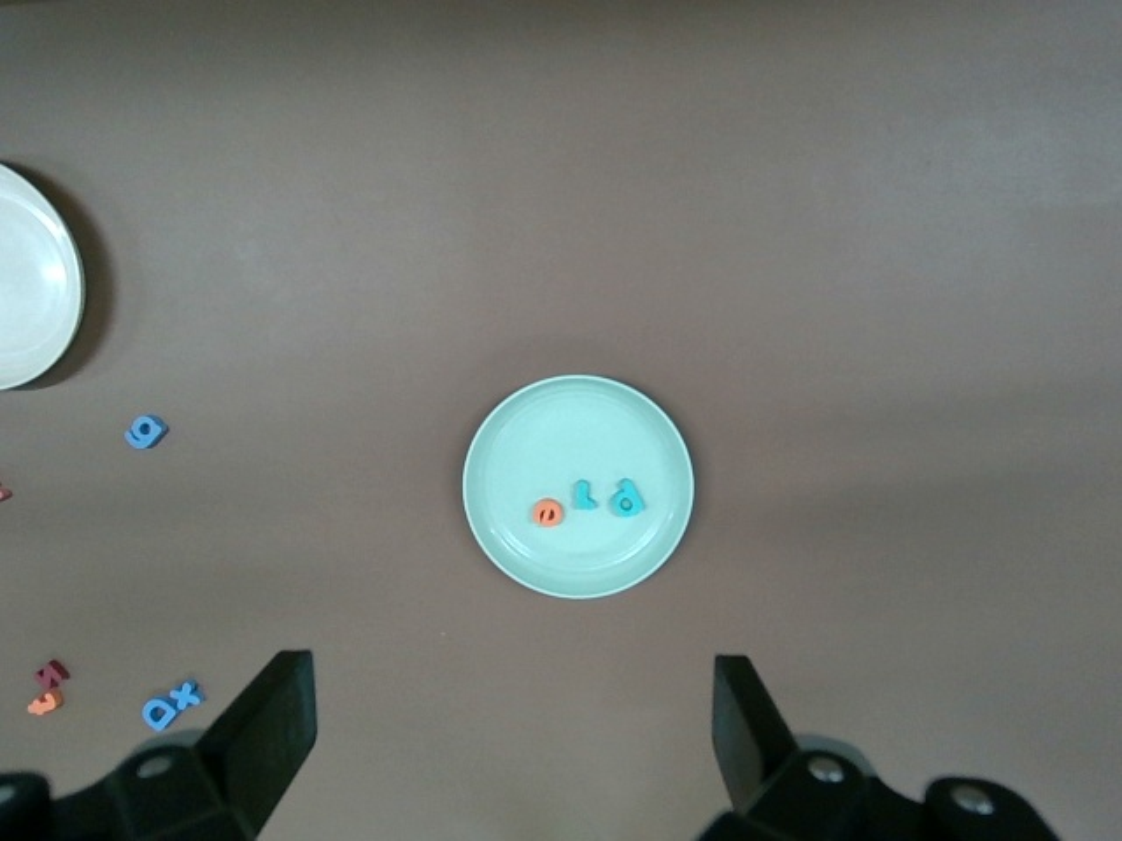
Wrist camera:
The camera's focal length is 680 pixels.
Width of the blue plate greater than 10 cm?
yes
